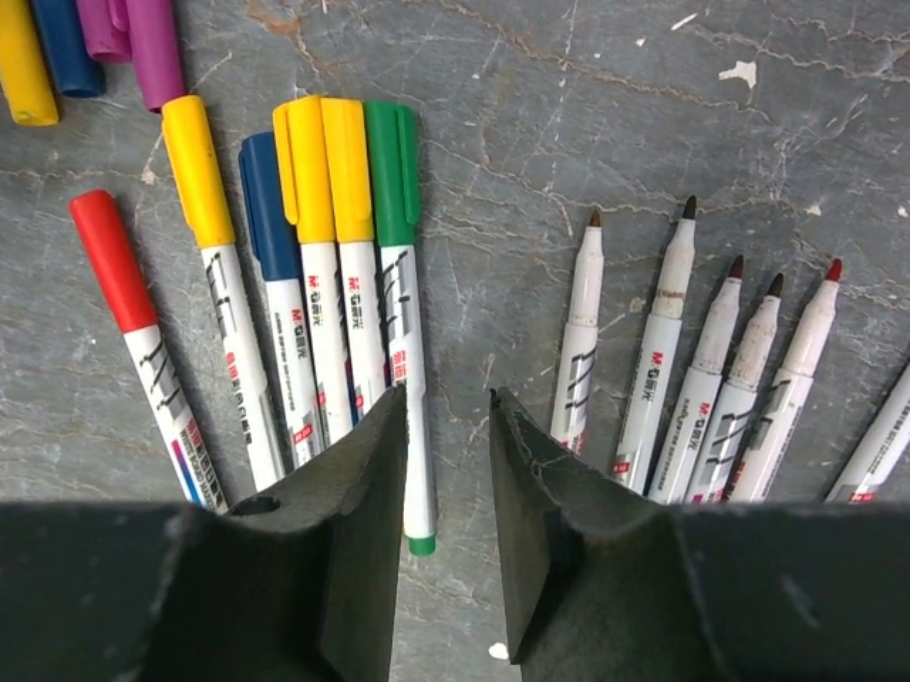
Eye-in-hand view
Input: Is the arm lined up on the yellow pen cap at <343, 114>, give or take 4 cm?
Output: No.
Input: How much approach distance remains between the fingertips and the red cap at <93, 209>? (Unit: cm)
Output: 5 cm.
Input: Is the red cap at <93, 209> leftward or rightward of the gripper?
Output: Left.
